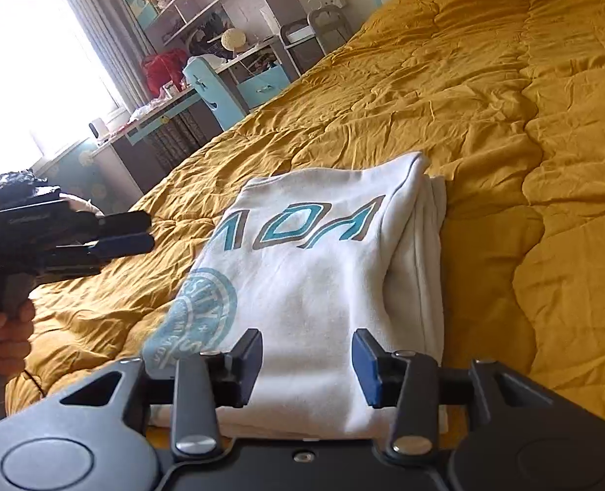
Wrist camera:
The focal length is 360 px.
Compute the depth difference, the mustard duvet near x=572, y=133 minus the folded white sweatshirt near x=317, y=281. A rough figure will do. -> 55 millimeters.
Distance of pixel x=496, y=371 from the lens? A rough figure will do. -> 78 millimeters.
Okay, how far behind pixel x=511, y=174 does pixel x=552, y=19 sit? A rough figure will do. -> 470 millimeters.
